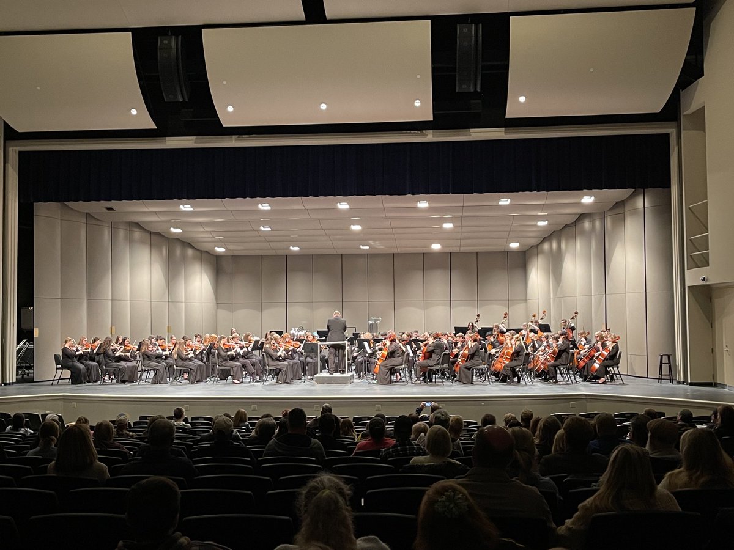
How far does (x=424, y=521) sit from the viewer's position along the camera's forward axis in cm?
194

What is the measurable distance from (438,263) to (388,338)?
38.8 ft

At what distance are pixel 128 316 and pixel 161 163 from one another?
6.71 metres

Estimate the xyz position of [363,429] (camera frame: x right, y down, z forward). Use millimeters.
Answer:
(-40, 1837, 8117)

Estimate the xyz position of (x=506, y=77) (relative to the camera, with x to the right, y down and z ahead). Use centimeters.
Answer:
(284, -403, 1394)

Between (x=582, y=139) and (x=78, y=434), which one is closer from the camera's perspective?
(x=78, y=434)

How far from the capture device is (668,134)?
14.3m

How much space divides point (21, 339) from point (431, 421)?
13126mm

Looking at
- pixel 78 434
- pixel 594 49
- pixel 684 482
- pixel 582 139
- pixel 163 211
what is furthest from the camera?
pixel 163 211

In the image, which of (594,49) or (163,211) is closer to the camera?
(594,49)

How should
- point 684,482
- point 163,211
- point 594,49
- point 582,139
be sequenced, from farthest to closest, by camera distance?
point 163,211 > point 582,139 > point 594,49 > point 684,482

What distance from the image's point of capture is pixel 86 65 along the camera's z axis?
1288 centimetres

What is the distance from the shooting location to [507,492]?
9.55 feet

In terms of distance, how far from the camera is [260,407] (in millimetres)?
12586

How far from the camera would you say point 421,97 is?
13273 millimetres

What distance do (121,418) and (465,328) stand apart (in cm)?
1676

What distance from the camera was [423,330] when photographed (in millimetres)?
26891

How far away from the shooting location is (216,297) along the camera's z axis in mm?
27516

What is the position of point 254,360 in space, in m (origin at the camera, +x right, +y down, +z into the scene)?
(-2.70, 2.05, 16.42)

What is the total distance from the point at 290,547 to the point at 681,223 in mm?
13776

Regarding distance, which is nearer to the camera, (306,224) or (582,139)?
(582,139)

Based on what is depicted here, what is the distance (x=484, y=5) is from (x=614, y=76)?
2.91 m

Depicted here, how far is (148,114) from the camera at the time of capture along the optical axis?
1382cm
